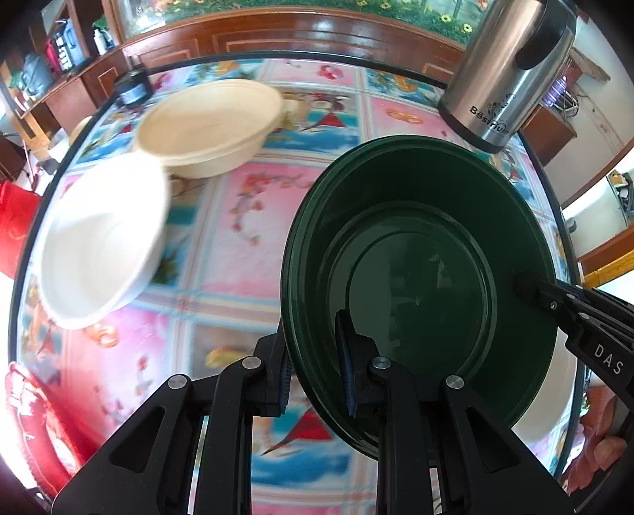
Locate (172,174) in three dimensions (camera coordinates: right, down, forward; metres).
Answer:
(-0.137, -0.082, 0.197)

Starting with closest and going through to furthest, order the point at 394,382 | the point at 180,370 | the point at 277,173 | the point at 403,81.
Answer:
1. the point at 394,382
2. the point at 180,370
3. the point at 277,173
4. the point at 403,81

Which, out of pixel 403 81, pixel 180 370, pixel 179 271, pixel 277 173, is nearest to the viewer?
pixel 180 370

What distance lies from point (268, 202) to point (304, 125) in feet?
0.345

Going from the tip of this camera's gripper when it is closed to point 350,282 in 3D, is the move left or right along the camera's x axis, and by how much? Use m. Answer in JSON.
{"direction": "right", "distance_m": 0.022}

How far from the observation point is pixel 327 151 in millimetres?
218

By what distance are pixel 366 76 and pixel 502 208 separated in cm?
28.8

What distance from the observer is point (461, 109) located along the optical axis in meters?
0.228

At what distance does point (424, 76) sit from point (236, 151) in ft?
1.229

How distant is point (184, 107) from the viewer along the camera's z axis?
190mm

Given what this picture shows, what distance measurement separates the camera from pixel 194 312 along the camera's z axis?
0.158m

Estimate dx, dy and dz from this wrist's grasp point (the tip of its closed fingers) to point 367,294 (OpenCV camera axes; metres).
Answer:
(0.032, -0.014, 0.012)

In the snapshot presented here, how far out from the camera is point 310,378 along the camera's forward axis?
0.078 meters

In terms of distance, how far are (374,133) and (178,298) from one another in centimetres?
24.6

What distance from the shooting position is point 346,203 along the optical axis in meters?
0.126

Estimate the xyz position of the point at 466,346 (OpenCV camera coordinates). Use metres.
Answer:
(0.106, 0.060, 0.138)

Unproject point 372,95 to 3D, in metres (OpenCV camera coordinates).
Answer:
(0.077, -0.217, 0.265)

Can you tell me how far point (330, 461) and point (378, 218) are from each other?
6.80 inches

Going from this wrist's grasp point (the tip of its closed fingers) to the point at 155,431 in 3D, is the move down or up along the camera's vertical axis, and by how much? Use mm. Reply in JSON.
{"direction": "down", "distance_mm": 17}

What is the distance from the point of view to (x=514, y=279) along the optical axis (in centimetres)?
13.3

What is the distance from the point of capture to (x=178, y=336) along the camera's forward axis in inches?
5.92

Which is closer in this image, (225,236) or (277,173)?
(225,236)

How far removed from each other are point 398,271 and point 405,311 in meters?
0.026

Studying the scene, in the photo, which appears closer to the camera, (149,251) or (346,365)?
(346,365)

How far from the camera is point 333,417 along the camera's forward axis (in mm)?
74

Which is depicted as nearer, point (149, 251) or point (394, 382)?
point (394, 382)

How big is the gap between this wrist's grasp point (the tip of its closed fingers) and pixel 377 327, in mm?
38
